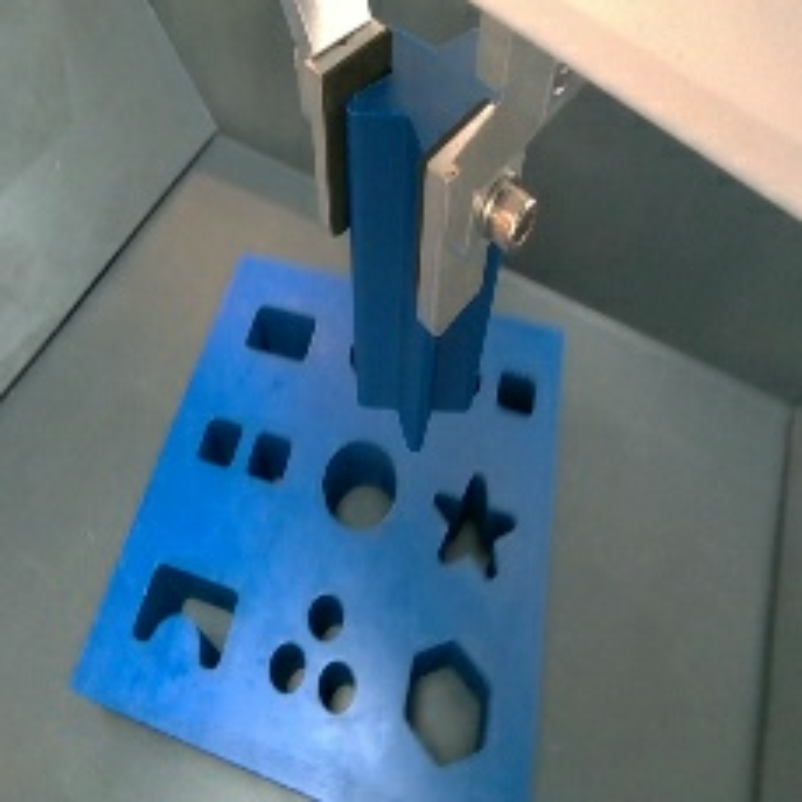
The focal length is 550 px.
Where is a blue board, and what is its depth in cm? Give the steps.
Location: (257, 618)
Opposite edges: (149, 493), (543, 590)
Size in pixels = sqrt((543 - 149)**2 + (590 - 493)**2) = 406 px
Actual size ~ 22.5 cm
Distance from the camera = focal length * actual size / size in pixels = 550 * 22.5 / 406 = 30.5 cm
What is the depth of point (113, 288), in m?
0.46
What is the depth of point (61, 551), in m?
0.36
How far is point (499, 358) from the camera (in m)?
0.35
